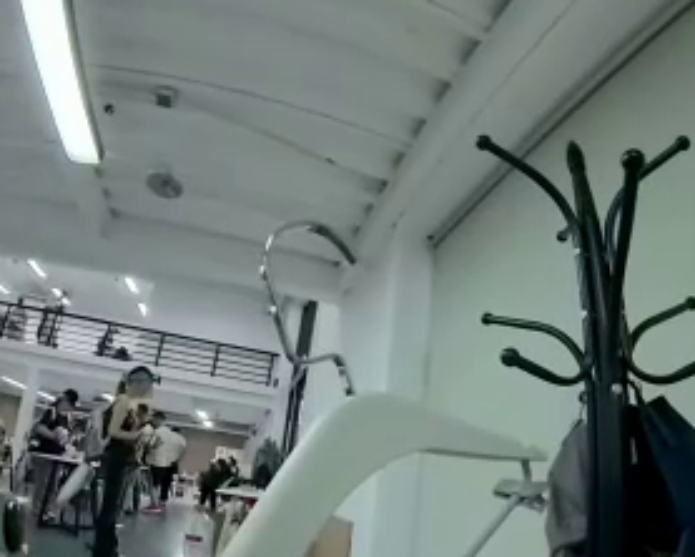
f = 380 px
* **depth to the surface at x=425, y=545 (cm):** 132.1
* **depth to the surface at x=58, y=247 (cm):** 275.7
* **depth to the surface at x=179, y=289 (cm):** 385.8
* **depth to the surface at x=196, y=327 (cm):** 385.5
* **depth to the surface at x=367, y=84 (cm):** 184.4
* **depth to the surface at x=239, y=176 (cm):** 247.0
